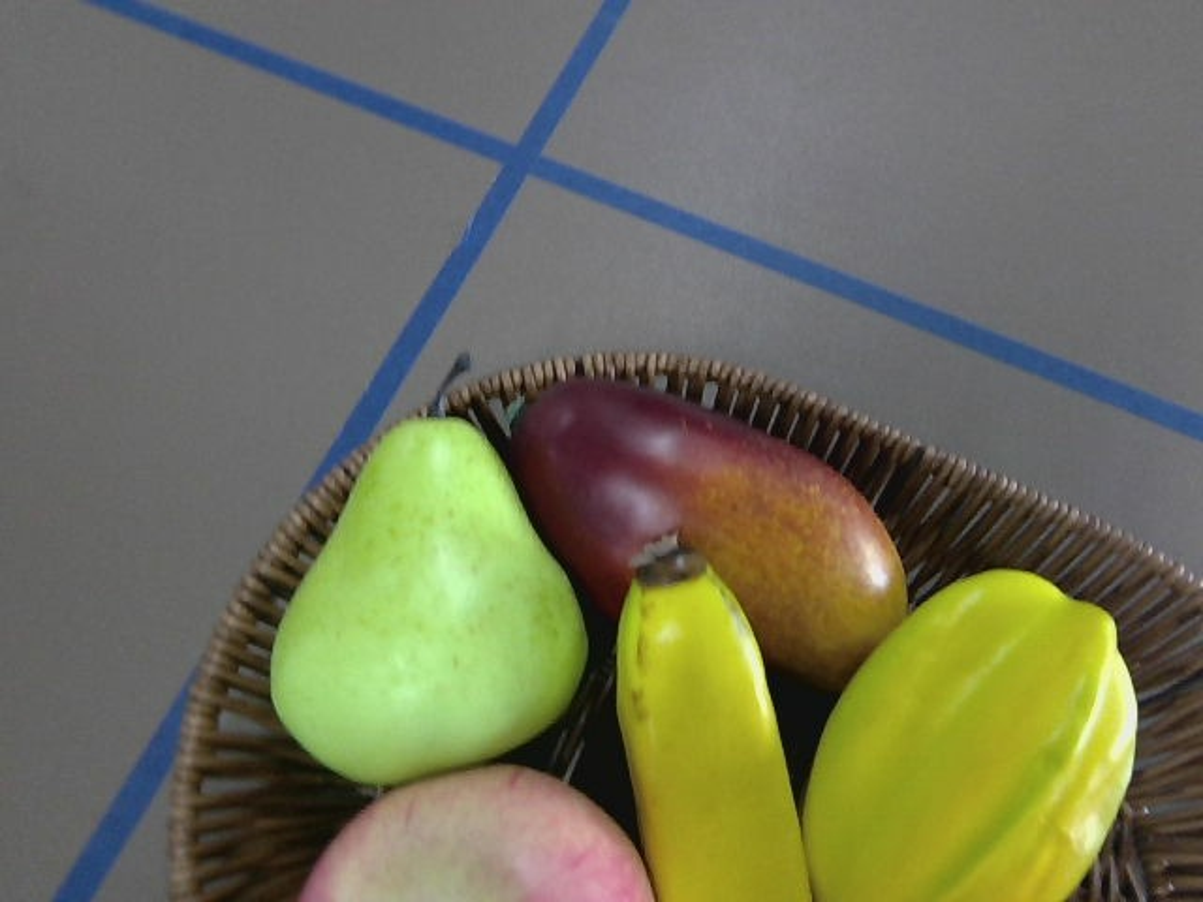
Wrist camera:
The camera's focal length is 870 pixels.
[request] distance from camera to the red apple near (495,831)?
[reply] About 0.173 m.
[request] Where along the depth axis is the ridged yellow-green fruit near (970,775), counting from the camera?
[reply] About 0.176 m.
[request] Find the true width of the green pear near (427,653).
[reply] About 0.069 m.
